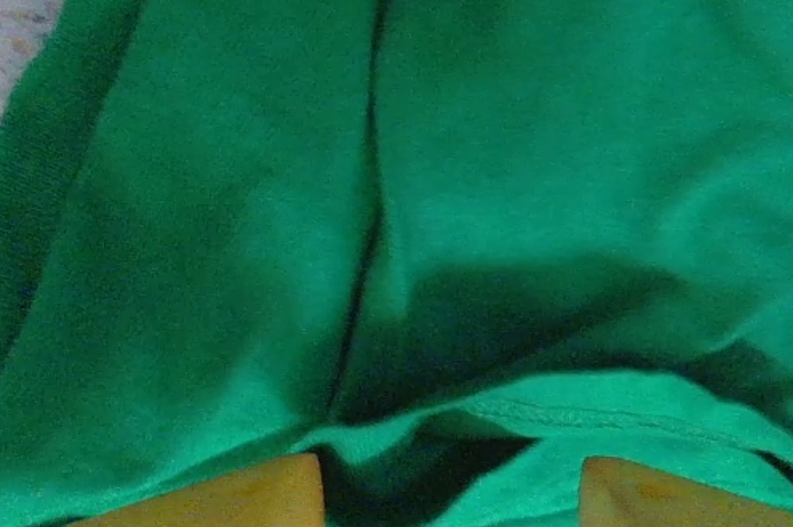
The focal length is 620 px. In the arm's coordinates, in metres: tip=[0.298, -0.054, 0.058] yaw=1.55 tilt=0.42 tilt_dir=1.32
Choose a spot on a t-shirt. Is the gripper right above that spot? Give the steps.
T-shirt: pixel (568, 118)
Going straight down, the gripper lands at: (386, 368)
Gap right in the image: about 0.036 m
Gap up in the image: about 0.043 m
Image right, in the arm's axes = (cos(yaw), sin(yaw)) = (cos(1.55), sin(1.55)) = (0.021, 1.000)
Image up, in the arm's axes = (-sin(yaw), cos(yaw)) = (-1.000, 0.021)
Move = gap right * image right + gap up * image up = 0.036 * (0.021, 1.000) + 0.043 * (-1.000, 0.021) = (-0.042, 0.037) m
Goal = tip + move = (0.298, -0.054) + (-0.042, 0.037) = (0.256, -0.017) m
Distance to move = sqrt((-0.042)^2 + 0.037^2) = 0.056 m
Lined up (within 0.02 m)? 0.056 >= 0.02, so no
